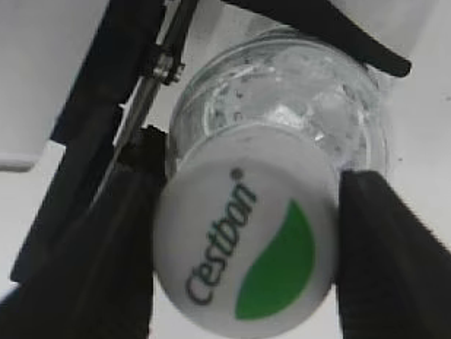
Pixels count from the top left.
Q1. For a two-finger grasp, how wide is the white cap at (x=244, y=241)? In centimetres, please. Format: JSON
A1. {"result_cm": 2.8}

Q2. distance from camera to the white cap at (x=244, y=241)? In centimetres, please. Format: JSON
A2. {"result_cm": 10.9}

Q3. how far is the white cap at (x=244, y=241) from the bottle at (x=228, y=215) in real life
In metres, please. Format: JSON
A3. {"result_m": 0.005}

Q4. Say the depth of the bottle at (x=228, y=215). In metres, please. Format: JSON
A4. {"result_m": 0.110}

